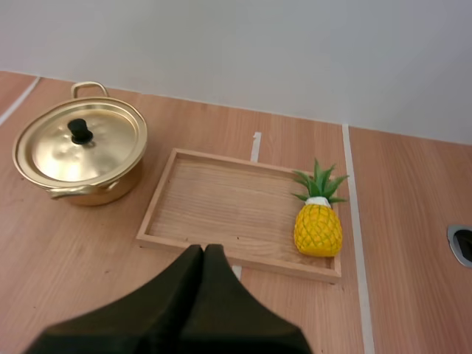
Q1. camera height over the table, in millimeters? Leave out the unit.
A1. 370

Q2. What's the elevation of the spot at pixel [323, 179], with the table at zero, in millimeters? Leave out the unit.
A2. 64

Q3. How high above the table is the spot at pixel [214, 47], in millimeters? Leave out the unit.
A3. 118

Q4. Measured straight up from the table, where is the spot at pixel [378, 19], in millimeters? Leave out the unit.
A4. 196

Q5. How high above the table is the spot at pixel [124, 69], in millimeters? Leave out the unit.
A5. 49

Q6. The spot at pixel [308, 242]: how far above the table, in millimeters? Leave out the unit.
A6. 53

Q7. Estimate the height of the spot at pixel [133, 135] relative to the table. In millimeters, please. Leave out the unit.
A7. 68

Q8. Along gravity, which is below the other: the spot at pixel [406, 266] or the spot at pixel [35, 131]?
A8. spot at pixel [406, 266]

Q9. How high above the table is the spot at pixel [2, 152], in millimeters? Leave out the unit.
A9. 0

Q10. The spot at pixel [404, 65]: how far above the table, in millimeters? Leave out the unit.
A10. 136

